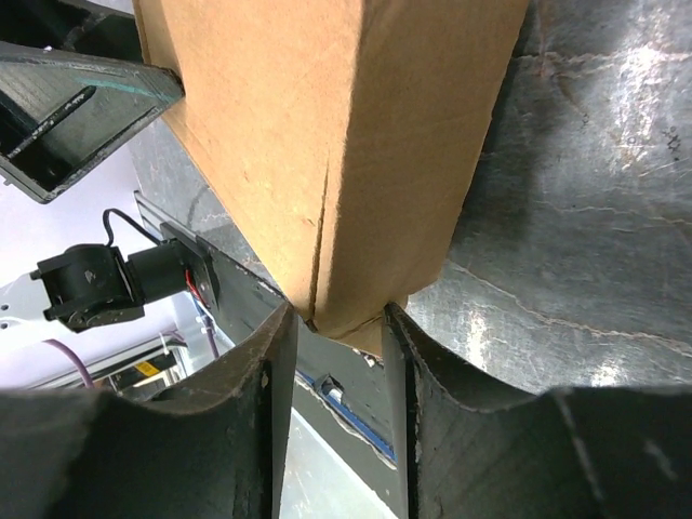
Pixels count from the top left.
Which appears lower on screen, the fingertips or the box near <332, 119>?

the fingertips

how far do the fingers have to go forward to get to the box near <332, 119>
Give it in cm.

0.7 cm

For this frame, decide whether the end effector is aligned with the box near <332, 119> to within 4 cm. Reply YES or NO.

NO

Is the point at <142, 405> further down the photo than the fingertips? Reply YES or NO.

YES

